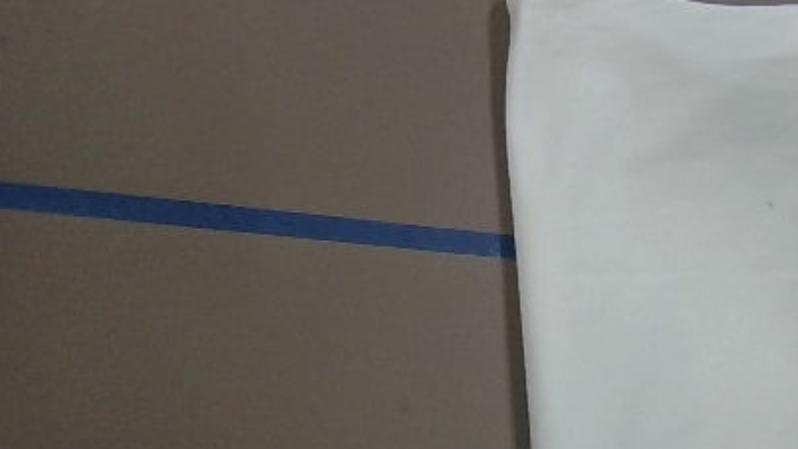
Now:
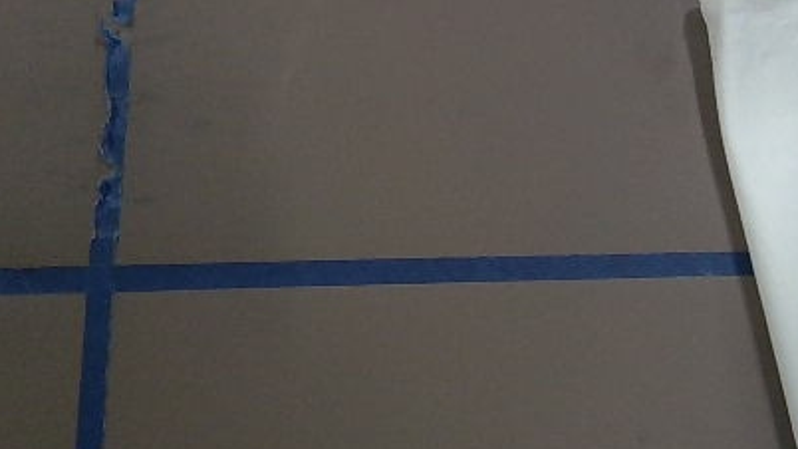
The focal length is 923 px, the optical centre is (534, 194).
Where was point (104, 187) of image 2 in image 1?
out of view
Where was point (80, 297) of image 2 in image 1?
out of view
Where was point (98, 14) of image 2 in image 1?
out of view
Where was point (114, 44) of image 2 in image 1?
out of view
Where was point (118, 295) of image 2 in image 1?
out of view
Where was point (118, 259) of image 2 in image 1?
out of view
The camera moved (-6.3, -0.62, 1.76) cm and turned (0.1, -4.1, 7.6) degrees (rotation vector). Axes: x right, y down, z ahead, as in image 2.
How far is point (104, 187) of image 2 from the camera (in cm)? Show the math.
In image 1: out of view, so can't triangulate
Depth: about 34.8 cm
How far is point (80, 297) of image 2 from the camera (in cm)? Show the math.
In image 1: out of view, so can't triangulate
Depth: about 33.7 cm
